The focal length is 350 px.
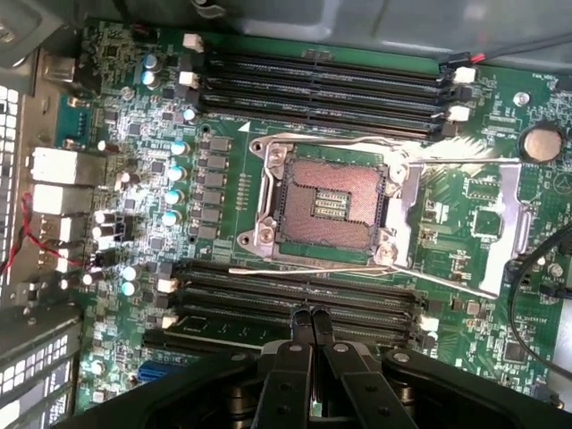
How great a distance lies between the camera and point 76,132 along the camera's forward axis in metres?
0.206

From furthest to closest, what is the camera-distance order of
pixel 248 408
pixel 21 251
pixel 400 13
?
1. pixel 21 251
2. pixel 400 13
3. pixel 248 408

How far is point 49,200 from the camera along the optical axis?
18.6 cm

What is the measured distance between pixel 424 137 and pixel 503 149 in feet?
0.153

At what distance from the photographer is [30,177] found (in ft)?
0.603

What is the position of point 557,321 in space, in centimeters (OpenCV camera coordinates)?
(15.9, 6.0, 20.4)

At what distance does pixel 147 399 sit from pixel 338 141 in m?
0.162

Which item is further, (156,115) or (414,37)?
(156,115)

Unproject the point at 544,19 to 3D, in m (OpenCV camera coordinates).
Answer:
(0.112, -0.086, 0.151)

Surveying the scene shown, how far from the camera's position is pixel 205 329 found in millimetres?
193

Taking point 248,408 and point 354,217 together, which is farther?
point 354,217

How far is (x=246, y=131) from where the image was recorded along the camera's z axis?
20.7 cm

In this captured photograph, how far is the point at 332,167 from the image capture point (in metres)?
0.204

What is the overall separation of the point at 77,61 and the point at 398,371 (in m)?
0.212

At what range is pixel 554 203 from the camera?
0.199 metres

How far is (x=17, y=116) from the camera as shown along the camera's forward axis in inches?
6.87

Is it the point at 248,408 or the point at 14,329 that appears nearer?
the point at 248,408

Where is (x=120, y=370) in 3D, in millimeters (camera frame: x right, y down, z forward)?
(-104, 96, 219)

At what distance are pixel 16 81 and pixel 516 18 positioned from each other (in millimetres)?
235

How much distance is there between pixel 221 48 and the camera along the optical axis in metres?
0.202

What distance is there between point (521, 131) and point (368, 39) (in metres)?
0.101

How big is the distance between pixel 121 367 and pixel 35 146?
140 millimetres

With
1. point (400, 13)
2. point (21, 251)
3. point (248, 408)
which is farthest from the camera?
point (21, 251)
